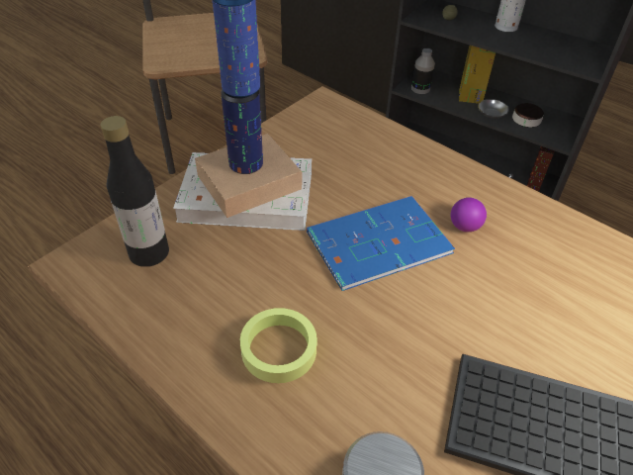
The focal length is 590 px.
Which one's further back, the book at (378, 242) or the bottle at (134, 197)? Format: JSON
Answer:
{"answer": "book"}
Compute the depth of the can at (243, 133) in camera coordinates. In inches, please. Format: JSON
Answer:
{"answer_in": 32.6}
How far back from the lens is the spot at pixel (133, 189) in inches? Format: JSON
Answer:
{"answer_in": 29.3}
